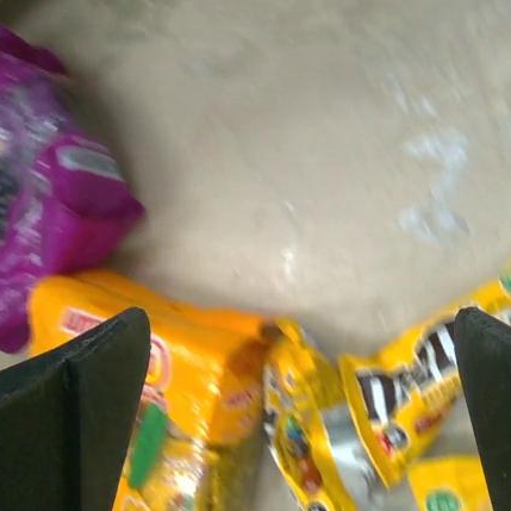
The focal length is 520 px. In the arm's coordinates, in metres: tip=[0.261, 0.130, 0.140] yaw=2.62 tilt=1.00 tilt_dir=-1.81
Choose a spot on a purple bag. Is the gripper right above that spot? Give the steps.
Purple bag: at (12, 186)
Spot straight below the gripper: (407, 304)
Offset right in the picture ≈ -0.230 m
Offset up in the picture ≈ 0.072 m
Picture right, in the arm's axes = (cos(yaw), sin(yaw)) = (cos(2.62), sin(2.62)) = (-0.867, 0.498)
Picture up, in the arm's axes = (-sin(yaw), cos(yaw)) = (-0.498, -0.867)
Move = offset right · picture right + offset up · picture up = -0.230 · (-0.867, 0.498) + 0.072 · (-0.498, -0.867) = (0.164, -0.177) m
New position = tip + move = (0.261, 0.130) + (0.164, -0.177) = (0.425, -0.047) m
Length of the move = √(0.164² + (-0.177)²) = 0.241 m
Lined up (within 0.02 m)? 0.241 ≥ 0.02, so no
